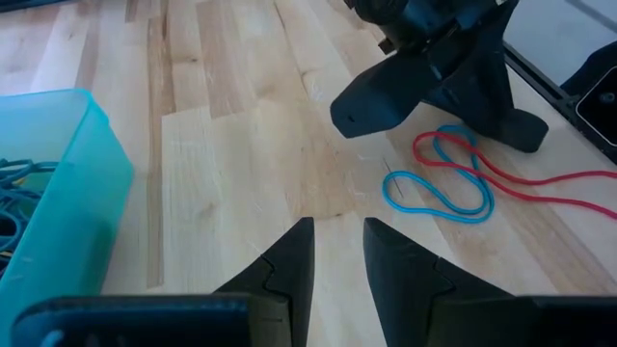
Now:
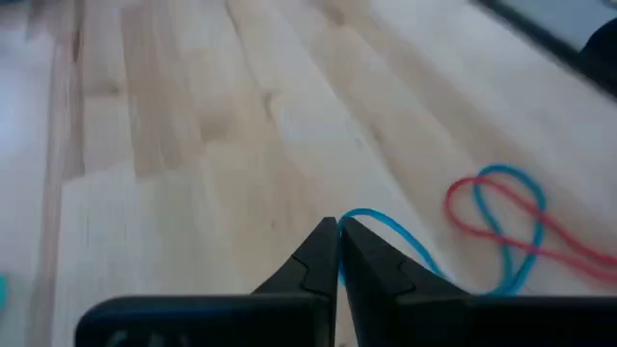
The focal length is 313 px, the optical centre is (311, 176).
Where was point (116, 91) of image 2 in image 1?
[195, 60]
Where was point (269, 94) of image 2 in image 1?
[304, 72]
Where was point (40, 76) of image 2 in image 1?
[139, 46]
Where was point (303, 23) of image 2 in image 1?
[332, 25]
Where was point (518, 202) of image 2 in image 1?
[461, 149]
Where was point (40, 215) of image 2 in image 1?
[148, 133]
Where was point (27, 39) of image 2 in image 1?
[127, 21]
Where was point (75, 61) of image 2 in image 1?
[164, 37]
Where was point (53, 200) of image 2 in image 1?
[156, 126]
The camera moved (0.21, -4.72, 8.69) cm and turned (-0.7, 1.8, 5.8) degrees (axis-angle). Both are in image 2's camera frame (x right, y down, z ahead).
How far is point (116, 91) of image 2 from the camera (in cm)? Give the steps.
In image 1: (195, 60)
Lens distortion: small
With the camera's turn undone = (195, 60) rotated by (0.7, -1.8, -5.8) degrees = (172, 67)
Parallax in x = 172 − 116 = 56 px
Pixels from centre = 172 − 311 = -139 px
Depth = (focal length × move right − pixels from centre × move ahead) / parallax = (313 × 0.21 − (-139) × 8.69) / 56 = (65.73 − (-1207.91)) / 56 = 1273.64 / 56 = 22.7 cm
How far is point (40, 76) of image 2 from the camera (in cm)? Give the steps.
In image 1: (139, 46)
Lens distortion: small
With the camera's turn undone = (139, 46) rotated by (0.7, -1.8, -5.8) degrees = (112, 58)
Parallax in x = 112 − 40 = 72 px
Pixels from centre = 112 − 311 = -199 px
Depth = (focal length × move right − pixels from centre × move ahead) / parallax = (313 × 0.21 − (-199) × 8.69) / 72 = (65.73 − (-1729.31)) / 72 = 1795.04 / 72 = 24.9 cm
